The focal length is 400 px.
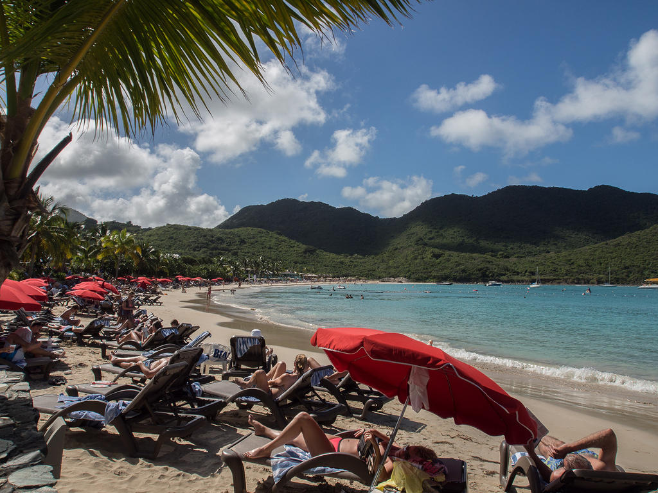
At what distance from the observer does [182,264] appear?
72438 mm

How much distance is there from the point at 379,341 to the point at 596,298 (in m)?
75.2

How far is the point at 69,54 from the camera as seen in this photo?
163cm

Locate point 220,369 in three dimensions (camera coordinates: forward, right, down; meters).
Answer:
(7.67, -2.10, 2.39)

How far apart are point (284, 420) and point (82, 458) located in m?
1.94

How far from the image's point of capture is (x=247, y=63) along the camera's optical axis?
1.39m

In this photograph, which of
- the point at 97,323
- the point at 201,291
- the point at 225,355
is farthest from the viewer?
the point at 201,291

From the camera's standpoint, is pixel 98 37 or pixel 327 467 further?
pixel 327 467

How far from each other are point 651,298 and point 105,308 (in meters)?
77.3

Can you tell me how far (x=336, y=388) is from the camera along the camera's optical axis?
5.18 meters

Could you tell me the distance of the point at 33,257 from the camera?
904 inches

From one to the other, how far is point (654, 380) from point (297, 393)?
1106 centimetres

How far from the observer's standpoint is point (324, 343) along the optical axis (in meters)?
2.95

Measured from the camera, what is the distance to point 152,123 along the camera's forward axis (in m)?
1.77

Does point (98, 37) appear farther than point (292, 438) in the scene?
No

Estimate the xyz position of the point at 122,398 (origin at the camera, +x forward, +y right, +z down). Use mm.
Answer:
(3918, -2048, 1513)

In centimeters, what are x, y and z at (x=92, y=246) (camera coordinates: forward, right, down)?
(4300, -2569, 3)

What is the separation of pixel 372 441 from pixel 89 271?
55.3m

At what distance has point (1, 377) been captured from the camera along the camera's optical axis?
127 inches

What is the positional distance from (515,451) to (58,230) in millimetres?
28622

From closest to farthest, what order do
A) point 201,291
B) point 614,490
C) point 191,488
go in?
point 614,490 → point 191,488 → point 201,291

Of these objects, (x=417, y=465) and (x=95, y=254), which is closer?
(x=417, y=465)

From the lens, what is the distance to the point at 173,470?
3416mm
